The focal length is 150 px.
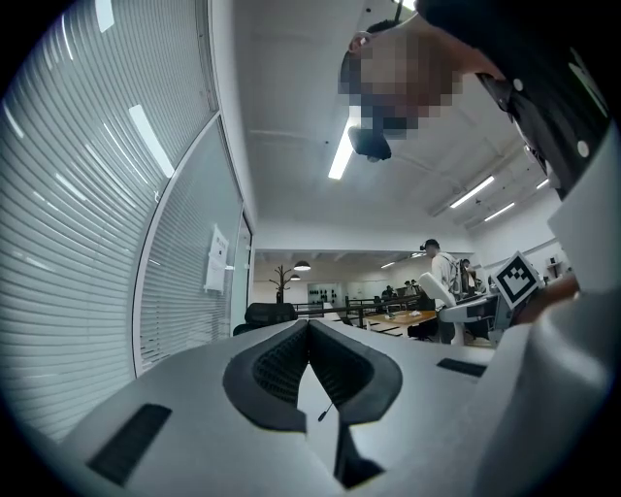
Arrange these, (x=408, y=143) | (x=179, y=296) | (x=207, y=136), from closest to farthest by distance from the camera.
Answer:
(x=179, y=296), (x=207, y=136), (x=408, y=143)

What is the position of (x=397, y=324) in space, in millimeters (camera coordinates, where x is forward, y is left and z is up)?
(1710, -1209, -1038)

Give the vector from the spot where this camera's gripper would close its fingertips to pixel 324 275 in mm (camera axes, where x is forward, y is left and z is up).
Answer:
(5673, -598, -983)

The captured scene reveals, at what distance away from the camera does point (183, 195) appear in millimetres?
588

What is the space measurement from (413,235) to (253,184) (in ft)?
13.062

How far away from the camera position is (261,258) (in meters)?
5.845

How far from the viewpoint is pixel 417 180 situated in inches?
116.88

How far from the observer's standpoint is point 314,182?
9.991 ft

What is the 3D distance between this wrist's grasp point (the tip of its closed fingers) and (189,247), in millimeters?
876

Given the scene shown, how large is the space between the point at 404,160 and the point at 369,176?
0.843 meters

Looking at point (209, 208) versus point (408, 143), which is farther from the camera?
point (408, 143)

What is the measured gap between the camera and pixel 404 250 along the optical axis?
10.506 feet

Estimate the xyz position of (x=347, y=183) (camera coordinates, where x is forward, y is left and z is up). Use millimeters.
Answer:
(3145, -884, 1508)

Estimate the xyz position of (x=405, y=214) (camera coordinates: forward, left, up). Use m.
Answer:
(3.637, -2.690, 0.997)

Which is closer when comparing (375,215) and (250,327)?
(250,327)

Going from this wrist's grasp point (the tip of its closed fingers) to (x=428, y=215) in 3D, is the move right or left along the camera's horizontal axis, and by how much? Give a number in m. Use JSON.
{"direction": "right", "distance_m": 3.798}

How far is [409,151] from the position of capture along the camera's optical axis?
234.0 cm

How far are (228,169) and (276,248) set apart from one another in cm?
172.2

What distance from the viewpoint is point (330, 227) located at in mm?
3063

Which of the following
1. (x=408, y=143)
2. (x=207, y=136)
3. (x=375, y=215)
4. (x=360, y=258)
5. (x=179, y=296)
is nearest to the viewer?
(x=179, y=296)

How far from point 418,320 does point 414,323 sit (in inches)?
3.71

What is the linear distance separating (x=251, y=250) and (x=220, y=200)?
143.6 cm

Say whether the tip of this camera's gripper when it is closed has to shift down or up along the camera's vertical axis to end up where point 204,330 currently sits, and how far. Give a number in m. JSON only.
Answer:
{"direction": "down", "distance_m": 0.464}

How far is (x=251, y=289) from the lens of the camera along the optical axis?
2.260m

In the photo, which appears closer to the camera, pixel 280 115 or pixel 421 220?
pixel 280 115

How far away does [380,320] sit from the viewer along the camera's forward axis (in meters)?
2.047

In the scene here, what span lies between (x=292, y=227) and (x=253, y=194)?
3.223ft
